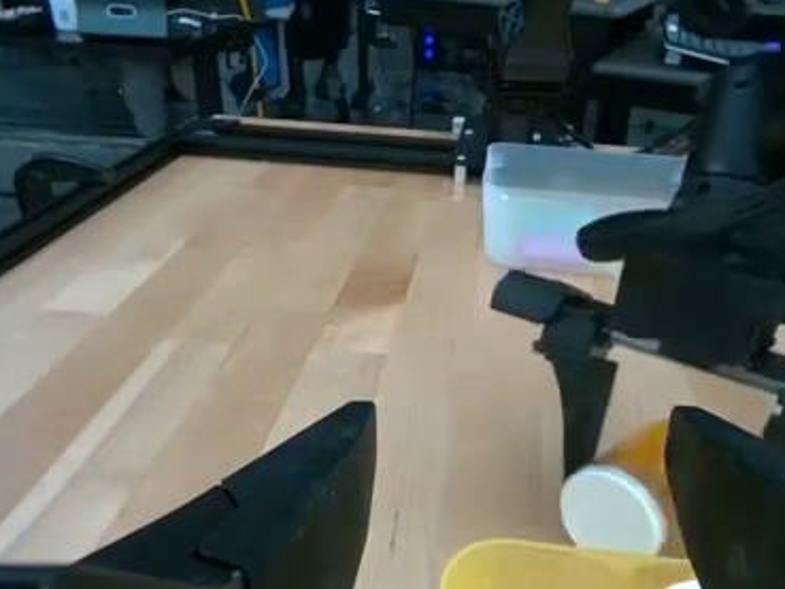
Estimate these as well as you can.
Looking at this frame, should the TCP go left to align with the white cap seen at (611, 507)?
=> Nope.
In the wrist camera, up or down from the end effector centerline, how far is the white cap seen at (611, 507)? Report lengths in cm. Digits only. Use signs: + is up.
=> -12
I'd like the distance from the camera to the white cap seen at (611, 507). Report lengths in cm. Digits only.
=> 29
